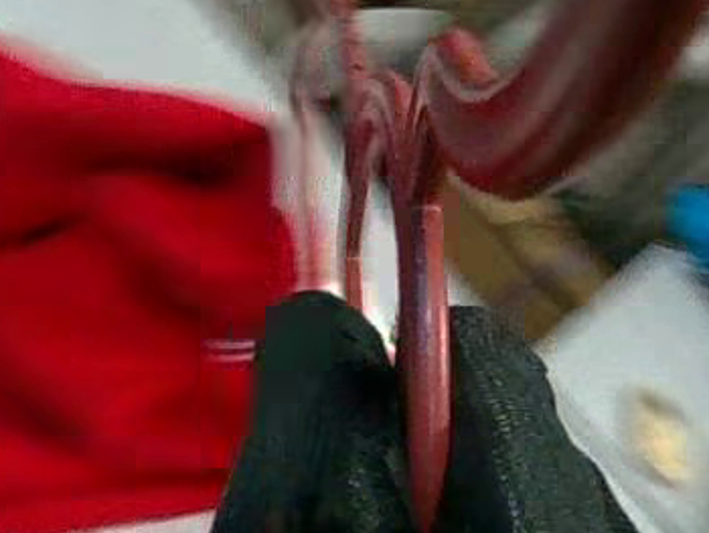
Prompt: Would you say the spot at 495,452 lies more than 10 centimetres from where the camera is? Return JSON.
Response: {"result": false}

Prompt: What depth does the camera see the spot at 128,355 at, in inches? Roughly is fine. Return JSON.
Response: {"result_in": 11}

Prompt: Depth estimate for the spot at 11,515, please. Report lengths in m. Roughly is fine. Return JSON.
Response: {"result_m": 0.25}

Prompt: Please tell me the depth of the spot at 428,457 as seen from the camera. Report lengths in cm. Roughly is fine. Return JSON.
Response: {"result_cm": 7}

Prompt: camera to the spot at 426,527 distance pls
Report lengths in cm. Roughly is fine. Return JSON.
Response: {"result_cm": 6}

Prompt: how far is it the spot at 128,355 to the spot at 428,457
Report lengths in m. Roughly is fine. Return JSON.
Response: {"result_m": 0.22}

